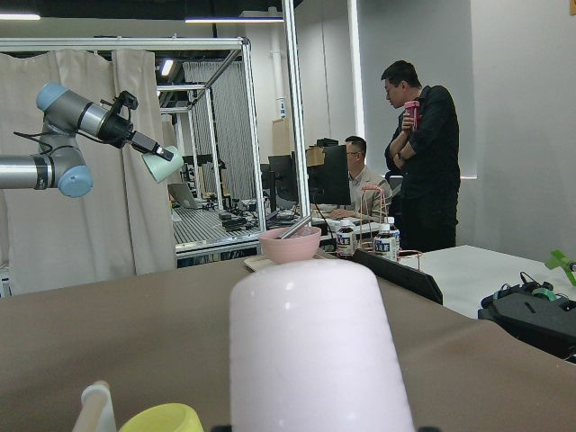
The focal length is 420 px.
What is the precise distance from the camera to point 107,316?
3.189ft

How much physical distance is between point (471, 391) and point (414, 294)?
37.9 cm

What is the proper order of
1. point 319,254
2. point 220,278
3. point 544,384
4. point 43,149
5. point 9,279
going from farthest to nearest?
point 9,279 > point 319,254 > point 220,278 > point 43,149 > point 544,384

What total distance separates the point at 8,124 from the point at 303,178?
1241mm

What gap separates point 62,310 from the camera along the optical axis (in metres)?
1.047

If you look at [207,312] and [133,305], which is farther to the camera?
[133,305]

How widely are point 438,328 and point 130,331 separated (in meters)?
0.612

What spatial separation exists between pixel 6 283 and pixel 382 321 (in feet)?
6.830

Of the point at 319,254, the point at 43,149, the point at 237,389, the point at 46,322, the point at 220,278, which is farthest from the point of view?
the point at 319,254

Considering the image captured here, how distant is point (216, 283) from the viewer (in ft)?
3.805

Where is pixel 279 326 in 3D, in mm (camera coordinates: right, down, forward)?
(-3, 31, 115)

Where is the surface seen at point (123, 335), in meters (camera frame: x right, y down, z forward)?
(-0.340, 0.248, 0.854)

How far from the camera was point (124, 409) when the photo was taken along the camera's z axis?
0.586m

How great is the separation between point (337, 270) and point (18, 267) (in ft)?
6.469

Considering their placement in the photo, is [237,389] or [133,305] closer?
[237,389]

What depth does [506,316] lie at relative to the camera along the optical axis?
2.396 feet

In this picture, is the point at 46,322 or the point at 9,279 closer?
the point at 46,322

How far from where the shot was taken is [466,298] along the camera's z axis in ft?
3.806

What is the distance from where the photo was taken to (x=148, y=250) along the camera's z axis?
1863 mm

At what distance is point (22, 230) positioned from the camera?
1720 mm

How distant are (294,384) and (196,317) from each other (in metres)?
0.853

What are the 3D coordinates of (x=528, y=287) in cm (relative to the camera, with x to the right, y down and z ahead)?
(52.3, 15.9, 90.8)

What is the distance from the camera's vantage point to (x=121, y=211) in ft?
5.999
